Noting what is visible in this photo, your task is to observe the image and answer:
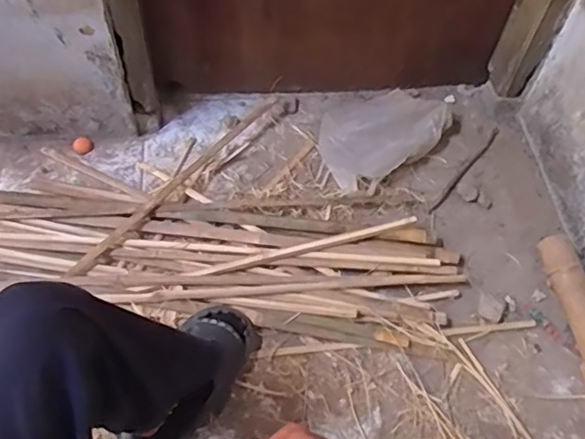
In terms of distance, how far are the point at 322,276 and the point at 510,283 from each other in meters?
0.392

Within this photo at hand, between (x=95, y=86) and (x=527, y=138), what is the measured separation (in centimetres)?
101.6

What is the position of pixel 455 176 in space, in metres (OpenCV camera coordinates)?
(0.377, -0.099, 1.361)

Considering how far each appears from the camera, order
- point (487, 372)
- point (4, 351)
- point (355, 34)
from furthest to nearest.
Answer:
point (355, 34) → point (487, 372) → point (4, 351)

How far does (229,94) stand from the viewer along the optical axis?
4.862ft

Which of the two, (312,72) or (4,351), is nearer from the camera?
(4,351)

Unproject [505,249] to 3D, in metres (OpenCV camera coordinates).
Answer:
(0.456, 0.065, 1.264)

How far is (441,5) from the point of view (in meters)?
1.330

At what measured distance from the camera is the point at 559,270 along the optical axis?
1.184 metres

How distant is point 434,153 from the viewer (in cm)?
140.3

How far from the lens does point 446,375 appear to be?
3.561ft

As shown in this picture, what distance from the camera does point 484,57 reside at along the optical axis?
4.838 ft

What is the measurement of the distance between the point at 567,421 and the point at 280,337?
533 millimetres

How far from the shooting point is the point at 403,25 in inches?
53.68

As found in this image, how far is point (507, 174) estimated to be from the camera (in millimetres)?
1383

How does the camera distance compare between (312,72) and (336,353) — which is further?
(312,72)

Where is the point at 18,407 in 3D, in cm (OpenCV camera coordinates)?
(-23.7, 16.2, 50.9)

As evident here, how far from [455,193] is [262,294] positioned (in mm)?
514

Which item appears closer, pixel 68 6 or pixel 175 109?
pixel 68 6

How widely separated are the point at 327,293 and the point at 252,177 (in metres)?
0.354

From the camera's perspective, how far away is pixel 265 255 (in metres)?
1.186

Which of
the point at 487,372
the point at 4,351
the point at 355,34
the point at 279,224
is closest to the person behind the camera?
the point at 4,351

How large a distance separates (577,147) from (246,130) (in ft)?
2.392
